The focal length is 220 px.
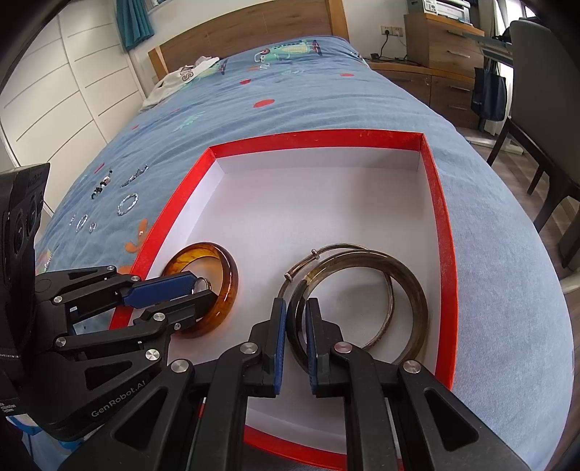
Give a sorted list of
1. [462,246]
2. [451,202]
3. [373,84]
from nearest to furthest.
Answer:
[462,246]
[451,202]
[373,84]

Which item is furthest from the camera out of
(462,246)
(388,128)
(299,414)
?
(388,128)

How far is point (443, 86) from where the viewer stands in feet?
3.103

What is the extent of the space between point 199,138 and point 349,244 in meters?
0.326

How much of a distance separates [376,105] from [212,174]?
0.865ft

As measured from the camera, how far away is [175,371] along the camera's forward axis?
0.060 meters

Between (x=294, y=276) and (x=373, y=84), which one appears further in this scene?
(x=373, y=84)

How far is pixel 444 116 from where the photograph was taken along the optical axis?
112.3cm

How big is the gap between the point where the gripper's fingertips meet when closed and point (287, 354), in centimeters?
2.8

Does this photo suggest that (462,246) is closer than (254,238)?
Yes

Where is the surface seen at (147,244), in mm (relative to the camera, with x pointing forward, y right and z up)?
(151, -118, 2)

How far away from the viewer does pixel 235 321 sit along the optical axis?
0.438ft

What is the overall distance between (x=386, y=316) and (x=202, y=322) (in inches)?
4.44

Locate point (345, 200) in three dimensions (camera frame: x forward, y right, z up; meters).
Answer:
(0.169, 0.039, 0.037)

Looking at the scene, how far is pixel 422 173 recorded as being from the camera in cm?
14.4

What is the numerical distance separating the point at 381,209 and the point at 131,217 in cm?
28.3

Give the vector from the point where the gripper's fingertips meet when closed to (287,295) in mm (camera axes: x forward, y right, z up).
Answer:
(7, -6, 7)

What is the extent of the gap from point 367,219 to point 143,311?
180mm

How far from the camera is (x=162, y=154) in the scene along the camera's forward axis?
0.329 m

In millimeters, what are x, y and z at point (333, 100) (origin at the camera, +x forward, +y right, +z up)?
(313, 64, 247)

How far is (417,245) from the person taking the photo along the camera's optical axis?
13.1 centimetres

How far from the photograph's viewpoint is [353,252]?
0.405 ft

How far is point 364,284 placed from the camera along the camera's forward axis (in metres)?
0.129

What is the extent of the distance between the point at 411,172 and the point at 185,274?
0.196 metres

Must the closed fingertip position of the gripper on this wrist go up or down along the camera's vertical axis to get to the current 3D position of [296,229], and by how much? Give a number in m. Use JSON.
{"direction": "up", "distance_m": 0.049}

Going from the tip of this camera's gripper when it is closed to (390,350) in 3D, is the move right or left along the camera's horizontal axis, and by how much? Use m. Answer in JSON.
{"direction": "right", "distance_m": 0.050}

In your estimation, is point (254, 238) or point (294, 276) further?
point (254, 238)
